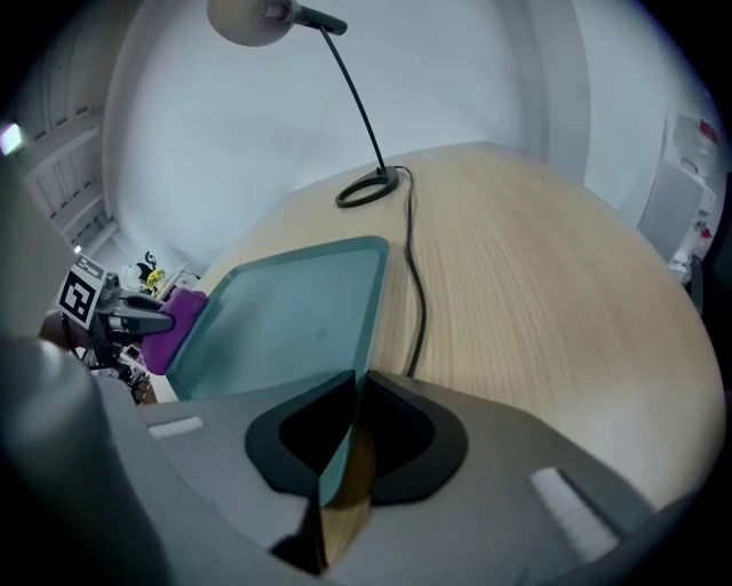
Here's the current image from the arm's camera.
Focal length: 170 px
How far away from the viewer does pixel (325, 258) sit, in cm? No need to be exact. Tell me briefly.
Maybe 21 centimeters.
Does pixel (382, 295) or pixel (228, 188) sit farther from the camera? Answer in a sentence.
That would be pixel (228, 188).
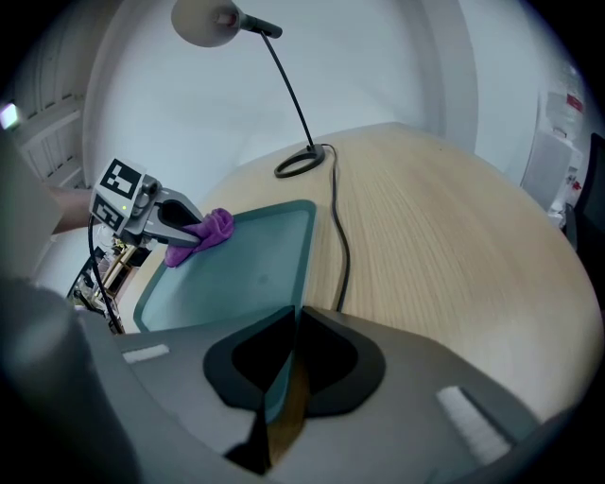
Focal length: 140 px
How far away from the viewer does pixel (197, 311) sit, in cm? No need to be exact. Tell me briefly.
Maybe 14 centimeters.
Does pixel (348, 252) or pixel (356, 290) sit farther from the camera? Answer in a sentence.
That would be pixel (348, 252).
